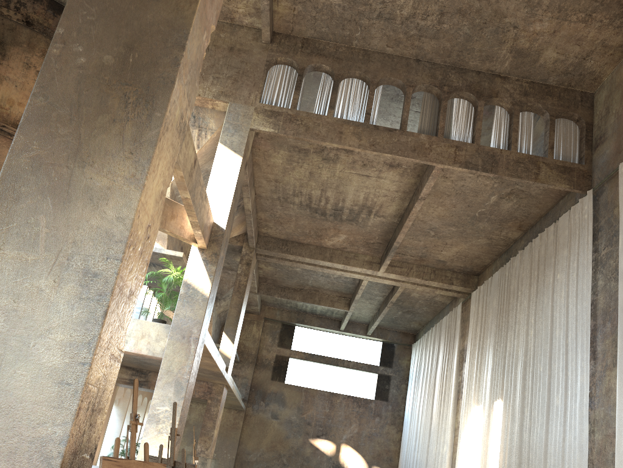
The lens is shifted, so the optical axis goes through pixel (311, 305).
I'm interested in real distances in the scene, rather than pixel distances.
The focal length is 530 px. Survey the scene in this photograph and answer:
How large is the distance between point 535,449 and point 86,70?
11.8 m

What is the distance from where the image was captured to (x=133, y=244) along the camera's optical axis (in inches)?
162

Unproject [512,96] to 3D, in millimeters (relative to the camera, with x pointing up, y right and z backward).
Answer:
(5057, 4854, -12907)

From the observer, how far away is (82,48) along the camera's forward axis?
445 cm

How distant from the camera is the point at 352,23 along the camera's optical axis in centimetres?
1236

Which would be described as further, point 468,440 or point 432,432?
point 432,432

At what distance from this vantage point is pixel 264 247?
63.1 feet

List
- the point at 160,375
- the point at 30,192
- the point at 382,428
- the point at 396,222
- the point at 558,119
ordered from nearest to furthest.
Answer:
the point at 30,192, the point at 160,375, the point at 558,119, the point at 396,222, the point at 382,428

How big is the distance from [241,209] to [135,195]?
44.3 feet

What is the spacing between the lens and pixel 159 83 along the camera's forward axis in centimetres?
440

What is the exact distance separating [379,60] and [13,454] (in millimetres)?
12242

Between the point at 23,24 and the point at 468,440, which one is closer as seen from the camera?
the point at 23,24

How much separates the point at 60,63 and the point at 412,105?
1513 cm

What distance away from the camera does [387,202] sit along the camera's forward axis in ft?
50.9

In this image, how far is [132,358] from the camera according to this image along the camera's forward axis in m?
15.7

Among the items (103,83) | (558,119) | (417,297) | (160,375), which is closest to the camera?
(103,83)

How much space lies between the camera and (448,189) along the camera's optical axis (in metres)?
14.3

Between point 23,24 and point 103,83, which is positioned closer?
point 103,83

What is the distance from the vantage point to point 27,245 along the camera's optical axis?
394 centimetres

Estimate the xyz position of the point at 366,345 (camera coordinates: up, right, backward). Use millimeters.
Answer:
(-4202, 5881, -57106)

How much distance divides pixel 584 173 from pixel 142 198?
37.7 ft

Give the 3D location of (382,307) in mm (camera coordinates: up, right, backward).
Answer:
(-46, 3193, -24086)

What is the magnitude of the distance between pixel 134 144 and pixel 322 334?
52506mm
